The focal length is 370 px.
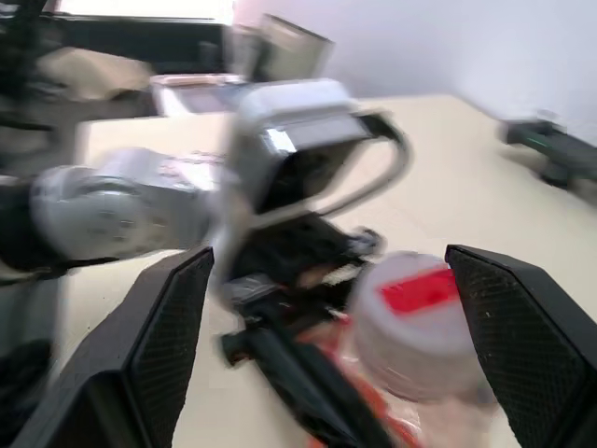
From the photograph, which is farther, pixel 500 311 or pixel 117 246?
pixel 117 246

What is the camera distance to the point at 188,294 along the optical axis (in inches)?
3.17

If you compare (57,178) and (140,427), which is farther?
(57,178)

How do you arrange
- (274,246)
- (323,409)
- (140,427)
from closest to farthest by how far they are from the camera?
(140,427) < (323,409) < (274,246)

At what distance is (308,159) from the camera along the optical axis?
5.29 inches

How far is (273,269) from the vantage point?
16.4cm

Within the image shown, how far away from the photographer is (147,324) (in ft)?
0.207

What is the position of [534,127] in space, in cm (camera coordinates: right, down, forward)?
(39.9, -16.2, 60.4)

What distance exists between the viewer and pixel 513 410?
0.073m

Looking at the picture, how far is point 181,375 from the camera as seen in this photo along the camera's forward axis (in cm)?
7.4

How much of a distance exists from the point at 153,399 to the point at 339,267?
122mm

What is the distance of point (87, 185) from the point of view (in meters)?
0.201

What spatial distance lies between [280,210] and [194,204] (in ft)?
0.221

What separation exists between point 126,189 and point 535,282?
19.5 cm

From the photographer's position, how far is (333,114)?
0.139 meters

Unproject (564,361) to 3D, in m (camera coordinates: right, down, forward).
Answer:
(0.045, 0.023, 0.061)

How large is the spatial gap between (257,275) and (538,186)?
1.879ft

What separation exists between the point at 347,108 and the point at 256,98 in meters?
0.036

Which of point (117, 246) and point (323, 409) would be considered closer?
point (323, 409)

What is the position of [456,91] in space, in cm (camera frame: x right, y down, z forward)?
(38.4, -31.4, 86.0)

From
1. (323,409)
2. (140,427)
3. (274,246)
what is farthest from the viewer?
(274,246)

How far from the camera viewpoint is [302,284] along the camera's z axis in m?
0.166

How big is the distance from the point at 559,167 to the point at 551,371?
2.049ft
